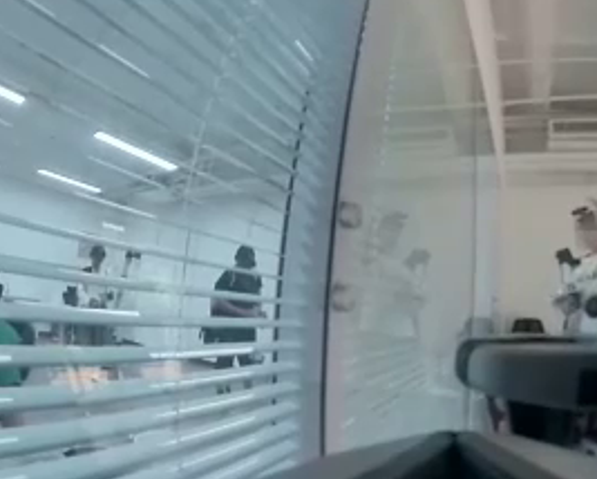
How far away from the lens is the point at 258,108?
0.318 m

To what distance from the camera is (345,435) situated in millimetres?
362

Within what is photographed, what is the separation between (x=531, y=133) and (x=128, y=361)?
377.1 centimetres

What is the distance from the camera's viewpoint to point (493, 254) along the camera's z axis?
1.776 m

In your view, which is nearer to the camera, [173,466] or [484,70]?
[173,466]

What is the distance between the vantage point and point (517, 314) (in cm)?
269.3

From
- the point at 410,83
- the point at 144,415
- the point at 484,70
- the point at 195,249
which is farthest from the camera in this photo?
the point at 484,70

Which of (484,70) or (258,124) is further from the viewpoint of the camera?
(484,70)

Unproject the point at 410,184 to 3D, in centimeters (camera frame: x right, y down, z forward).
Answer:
(20.1, -10.5, 60.4)

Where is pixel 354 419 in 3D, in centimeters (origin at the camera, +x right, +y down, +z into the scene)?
(5.8, 22.4, 38.9)

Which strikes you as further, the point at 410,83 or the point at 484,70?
the point at 484,70

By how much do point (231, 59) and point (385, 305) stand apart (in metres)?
0.373

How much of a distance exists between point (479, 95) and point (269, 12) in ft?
5.251

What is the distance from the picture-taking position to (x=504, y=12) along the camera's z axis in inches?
78.51

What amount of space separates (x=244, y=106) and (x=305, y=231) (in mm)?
133

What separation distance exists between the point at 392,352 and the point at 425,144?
0.457m

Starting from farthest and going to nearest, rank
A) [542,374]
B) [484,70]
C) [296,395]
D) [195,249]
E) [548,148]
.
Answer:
[548,148] → [484,70] → [296,395] → [195,249] → [542,374]

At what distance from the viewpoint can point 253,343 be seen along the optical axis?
1.002 feet

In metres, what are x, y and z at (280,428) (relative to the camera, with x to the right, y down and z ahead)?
(-0.027, 0.179, 0.309)

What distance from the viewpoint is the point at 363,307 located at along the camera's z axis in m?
0.423

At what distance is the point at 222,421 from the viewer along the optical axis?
270 mm

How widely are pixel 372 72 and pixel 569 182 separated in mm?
3481

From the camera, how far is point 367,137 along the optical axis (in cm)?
45.0
